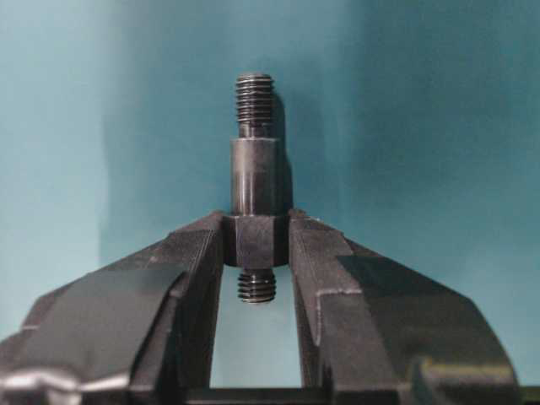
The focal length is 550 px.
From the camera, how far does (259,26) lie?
153 millimetres

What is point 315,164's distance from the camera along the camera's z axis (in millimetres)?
162

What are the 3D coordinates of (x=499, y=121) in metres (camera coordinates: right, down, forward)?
(0.066, -0.025, 0.155)

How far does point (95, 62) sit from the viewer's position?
15.7cm

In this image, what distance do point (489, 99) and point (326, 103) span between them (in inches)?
1.80

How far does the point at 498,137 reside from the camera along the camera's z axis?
0.156 meters

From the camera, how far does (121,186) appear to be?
0.539 feet

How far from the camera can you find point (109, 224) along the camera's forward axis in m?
0.166

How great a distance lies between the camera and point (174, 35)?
155mm

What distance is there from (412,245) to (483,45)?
0.059 metres

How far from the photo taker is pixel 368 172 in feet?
0.533

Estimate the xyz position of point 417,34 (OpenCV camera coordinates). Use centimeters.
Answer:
(4.2, -4.9, 15.3)

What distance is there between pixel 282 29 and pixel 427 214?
0.068 m

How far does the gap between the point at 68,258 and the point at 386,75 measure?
0.361ft
